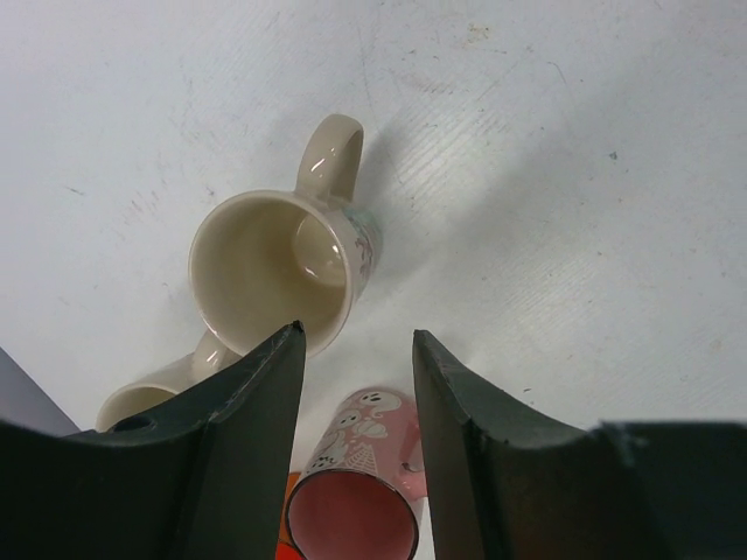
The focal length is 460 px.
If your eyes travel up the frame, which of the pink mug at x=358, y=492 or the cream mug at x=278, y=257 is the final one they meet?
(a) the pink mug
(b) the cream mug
b
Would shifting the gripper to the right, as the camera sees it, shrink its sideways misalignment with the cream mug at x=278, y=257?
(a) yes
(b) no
b
